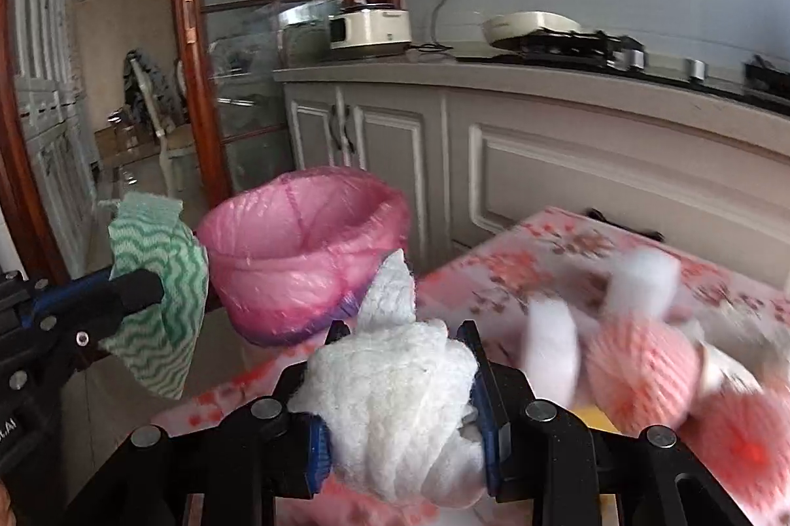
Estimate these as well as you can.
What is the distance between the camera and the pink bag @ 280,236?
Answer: 22.3 inches from the camera.
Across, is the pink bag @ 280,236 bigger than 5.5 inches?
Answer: yes
